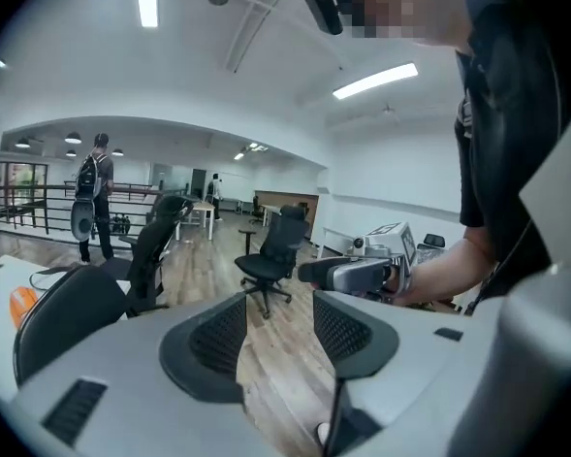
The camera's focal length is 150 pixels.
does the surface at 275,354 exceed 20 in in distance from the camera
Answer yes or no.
yes
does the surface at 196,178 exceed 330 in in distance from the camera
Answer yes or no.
no
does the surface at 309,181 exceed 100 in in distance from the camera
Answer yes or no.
yes
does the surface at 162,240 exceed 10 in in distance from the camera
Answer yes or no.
yes
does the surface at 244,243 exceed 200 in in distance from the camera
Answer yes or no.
no
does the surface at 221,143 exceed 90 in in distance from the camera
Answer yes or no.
yes
